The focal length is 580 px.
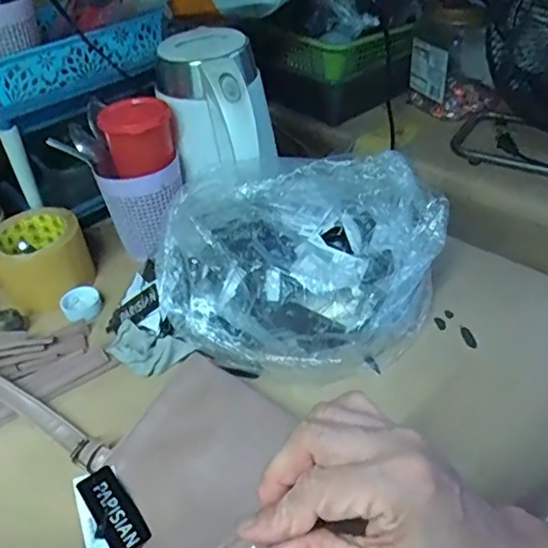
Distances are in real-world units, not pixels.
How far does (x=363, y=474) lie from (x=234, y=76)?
461mm

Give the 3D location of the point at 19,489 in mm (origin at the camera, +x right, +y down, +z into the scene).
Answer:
(-212, 180, 482)

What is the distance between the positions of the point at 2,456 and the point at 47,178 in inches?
15.22

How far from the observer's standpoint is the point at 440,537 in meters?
0.240

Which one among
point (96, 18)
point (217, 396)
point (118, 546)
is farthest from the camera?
point (96, 18)

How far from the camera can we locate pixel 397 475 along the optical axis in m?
0.239

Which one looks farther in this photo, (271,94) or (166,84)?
(271,94)

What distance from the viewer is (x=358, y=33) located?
960 mm

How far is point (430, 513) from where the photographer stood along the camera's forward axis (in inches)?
9.33

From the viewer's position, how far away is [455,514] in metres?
0.245

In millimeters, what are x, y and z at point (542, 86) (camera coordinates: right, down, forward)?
(398, -278, 854)

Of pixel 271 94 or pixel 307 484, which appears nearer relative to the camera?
pixel 307 484

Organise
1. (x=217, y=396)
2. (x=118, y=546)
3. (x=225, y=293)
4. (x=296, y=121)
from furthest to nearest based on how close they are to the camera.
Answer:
(x=296, y=121)
(x=225, y=293)
(x=217, y=396)
(x=118, y=546)

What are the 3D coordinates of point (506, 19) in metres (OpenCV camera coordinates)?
(0.290, -0.317, 0.720)

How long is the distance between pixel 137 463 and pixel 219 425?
7.1cm

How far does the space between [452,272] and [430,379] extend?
0.491 ft

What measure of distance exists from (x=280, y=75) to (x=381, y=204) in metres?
0.505

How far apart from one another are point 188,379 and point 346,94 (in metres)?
0.617

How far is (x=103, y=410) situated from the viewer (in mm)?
523

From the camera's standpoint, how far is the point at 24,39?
2.236 feet

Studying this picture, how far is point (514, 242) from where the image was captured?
83.6 cm

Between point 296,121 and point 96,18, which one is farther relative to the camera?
point 296,121

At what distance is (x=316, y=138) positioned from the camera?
1.019m
